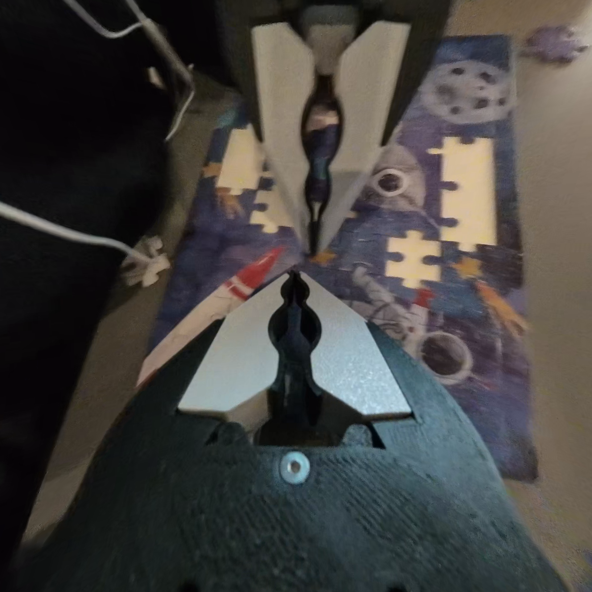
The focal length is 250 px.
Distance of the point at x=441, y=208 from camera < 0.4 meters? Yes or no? Yes.
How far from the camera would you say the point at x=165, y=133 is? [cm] 19.7 centimeters.
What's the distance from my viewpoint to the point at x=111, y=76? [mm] 160 millimeters.
